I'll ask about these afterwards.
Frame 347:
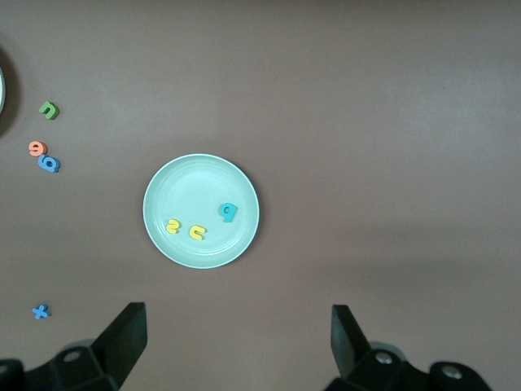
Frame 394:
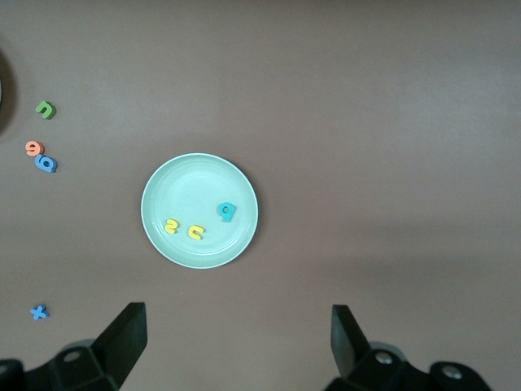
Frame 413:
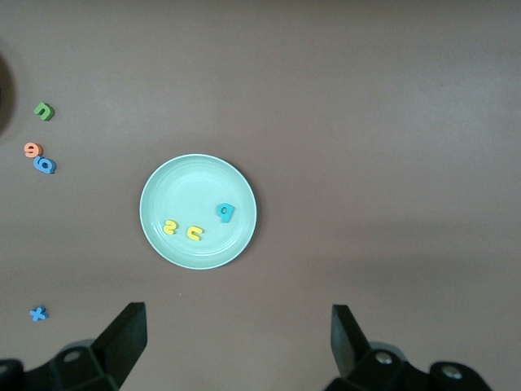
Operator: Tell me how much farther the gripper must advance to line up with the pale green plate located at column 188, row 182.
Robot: about 0.388 metres
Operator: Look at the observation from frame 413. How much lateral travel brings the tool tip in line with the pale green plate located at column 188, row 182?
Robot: 0.113 metres to the left
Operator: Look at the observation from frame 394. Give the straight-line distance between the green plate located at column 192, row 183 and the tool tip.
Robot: about 0.404 metres
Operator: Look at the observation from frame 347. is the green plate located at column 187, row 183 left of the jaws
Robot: yes
